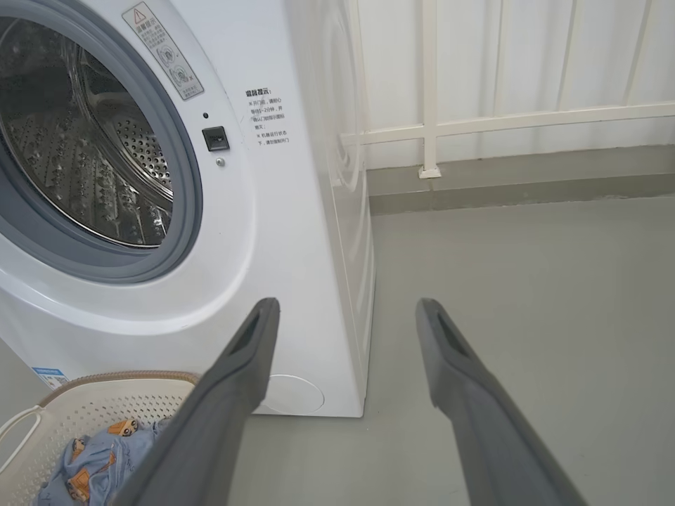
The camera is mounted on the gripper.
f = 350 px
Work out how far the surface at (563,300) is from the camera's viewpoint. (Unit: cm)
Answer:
69
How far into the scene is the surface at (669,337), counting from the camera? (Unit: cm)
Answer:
58
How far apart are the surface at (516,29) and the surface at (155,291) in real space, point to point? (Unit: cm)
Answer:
106
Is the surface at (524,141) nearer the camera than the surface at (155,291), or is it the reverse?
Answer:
surface at (155,291)
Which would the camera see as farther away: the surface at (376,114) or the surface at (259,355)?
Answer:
surface at (376,114)
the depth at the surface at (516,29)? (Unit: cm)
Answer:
90
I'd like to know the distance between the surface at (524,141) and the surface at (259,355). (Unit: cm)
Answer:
130
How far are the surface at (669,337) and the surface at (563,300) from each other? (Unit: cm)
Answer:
17
